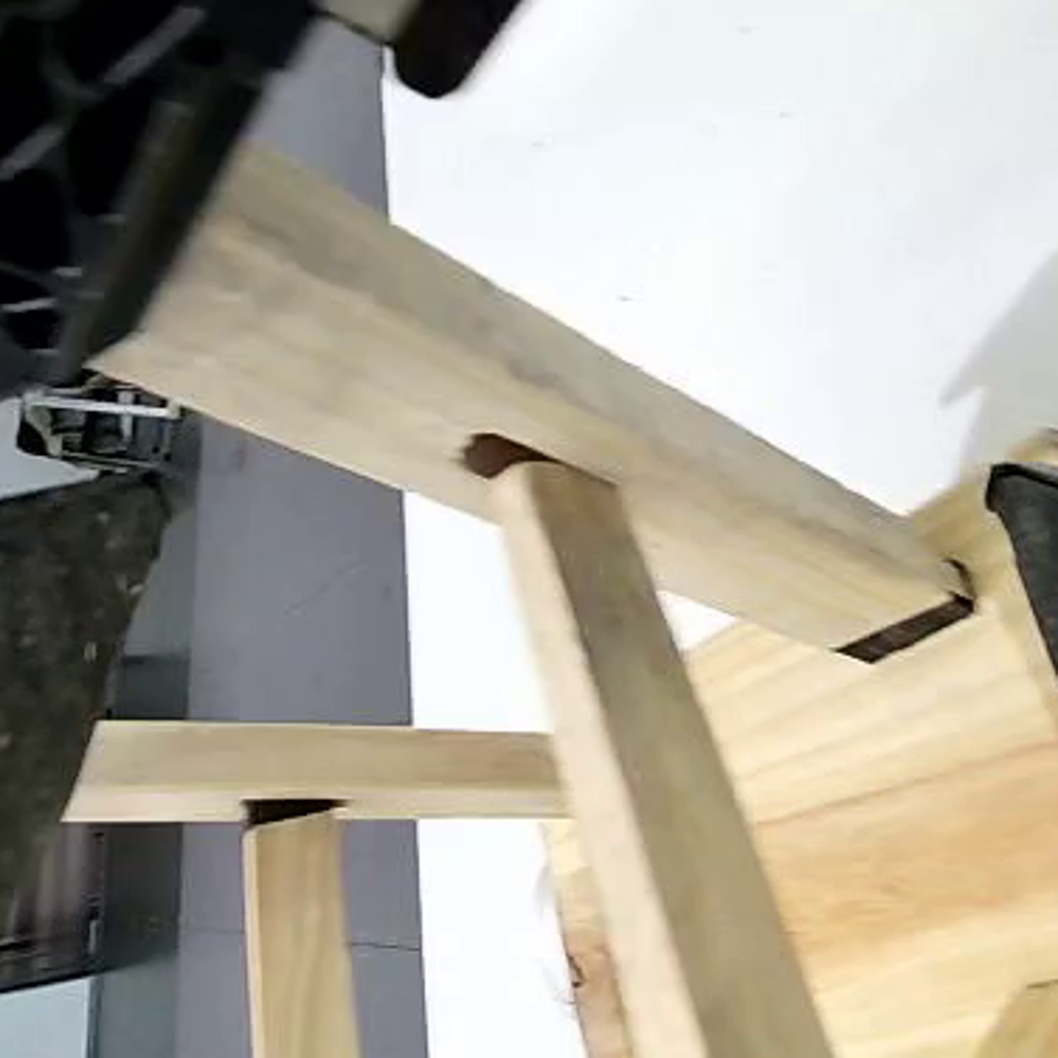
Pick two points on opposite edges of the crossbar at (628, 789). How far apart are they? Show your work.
Real size ≈ 2.3 cm
Opposite edges: (571, 811), (721, 755)
Apparent size = √((721 - 571)² + (811 - 755)²) = 160 px
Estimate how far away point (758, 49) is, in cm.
33.4
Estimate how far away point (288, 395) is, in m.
0.118
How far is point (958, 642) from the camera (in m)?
0.203
